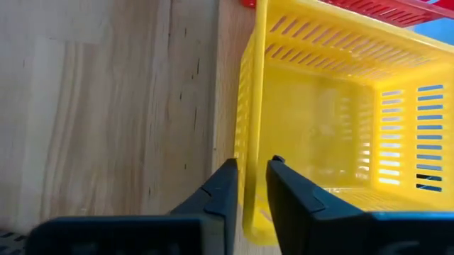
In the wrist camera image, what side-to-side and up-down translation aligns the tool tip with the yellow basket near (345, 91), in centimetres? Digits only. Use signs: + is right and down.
(9.7, -1.2)
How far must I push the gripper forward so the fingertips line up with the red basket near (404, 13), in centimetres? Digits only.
14.3
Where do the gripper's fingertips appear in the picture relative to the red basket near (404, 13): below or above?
below
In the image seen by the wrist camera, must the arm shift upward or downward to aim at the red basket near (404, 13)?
up
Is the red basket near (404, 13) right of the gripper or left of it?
right
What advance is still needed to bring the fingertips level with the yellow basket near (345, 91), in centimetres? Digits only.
12.0
